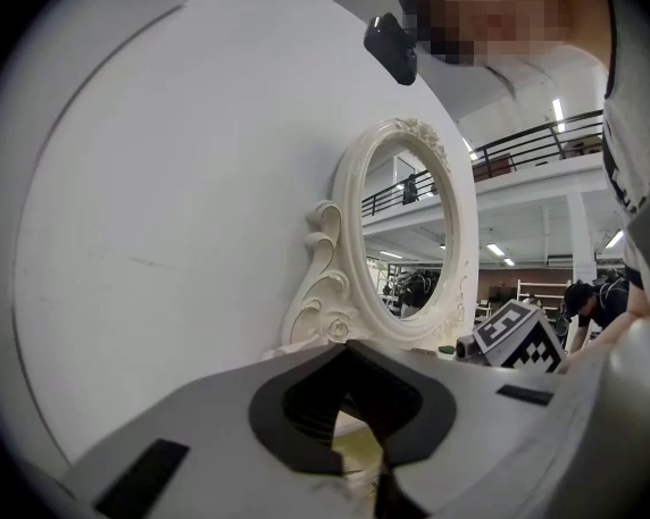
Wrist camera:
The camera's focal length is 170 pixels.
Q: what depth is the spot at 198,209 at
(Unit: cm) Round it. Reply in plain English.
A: From the lens, the spot at 198,209 is about 25 cm away.
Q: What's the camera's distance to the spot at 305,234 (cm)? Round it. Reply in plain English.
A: In camera coordinates, the spot at 305,234 has a depth of 32 cm.
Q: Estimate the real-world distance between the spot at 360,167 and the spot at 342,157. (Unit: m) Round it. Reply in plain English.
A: The estimated distance from the spot at 342,157 to the spot at 360,167 is 0.06 m.
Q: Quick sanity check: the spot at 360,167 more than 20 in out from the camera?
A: no
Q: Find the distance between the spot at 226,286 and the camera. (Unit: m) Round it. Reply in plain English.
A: The range from the camera to the spot at 226,286 is 0.27 m.
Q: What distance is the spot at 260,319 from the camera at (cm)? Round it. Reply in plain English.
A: The z-distance from the camera to the spot at 260,319 is 29 cm.
